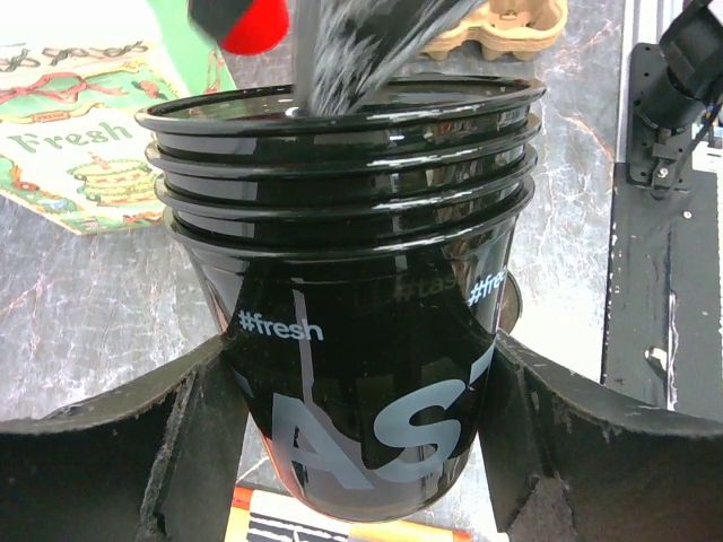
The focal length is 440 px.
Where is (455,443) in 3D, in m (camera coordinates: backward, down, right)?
(-0.111, 0.043, 0.022)

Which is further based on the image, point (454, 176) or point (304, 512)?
point (304, 512)

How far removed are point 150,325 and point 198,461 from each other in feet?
1.37

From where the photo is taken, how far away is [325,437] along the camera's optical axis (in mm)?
98

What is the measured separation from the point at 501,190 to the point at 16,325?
0.56 m

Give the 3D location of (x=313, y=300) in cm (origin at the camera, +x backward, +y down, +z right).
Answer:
(-7.6, 0.5, -0.9)

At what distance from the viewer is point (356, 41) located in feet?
0.31

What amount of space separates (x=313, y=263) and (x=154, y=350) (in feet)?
1.48

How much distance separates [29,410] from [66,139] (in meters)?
0.29

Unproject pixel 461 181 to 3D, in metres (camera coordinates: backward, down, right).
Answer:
(-0.072, -0.015, 0.015)

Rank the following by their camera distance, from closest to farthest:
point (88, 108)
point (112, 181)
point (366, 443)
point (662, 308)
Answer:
point (366, 443) → point (88, 108) → point (112, 181) → point (662, 308)

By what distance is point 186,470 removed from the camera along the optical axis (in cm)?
8.9

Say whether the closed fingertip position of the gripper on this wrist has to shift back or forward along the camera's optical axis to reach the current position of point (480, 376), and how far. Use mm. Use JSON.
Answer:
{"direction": "back", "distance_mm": 41}

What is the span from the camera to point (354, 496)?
11.1 centimetres

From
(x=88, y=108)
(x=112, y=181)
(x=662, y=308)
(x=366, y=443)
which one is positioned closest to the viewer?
(x=366, y=443)

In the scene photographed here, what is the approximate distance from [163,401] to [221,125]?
5.1 centimetres

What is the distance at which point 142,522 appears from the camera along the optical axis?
72 mm

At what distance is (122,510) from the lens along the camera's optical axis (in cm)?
6.6

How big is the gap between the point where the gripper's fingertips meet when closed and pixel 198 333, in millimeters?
362

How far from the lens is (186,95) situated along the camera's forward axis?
12.34 inches

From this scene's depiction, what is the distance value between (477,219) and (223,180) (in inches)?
1.68

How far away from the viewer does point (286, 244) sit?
71 millimetres

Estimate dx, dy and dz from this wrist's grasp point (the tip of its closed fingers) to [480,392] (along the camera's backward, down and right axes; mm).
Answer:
(34, 13, 31)

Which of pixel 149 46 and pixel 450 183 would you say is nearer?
pixel 450 183

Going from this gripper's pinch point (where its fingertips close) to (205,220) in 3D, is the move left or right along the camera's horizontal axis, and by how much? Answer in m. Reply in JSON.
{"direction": "left", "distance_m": 0.026}

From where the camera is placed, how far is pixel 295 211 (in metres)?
0.07

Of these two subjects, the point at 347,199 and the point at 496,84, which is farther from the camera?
the point at 496,84
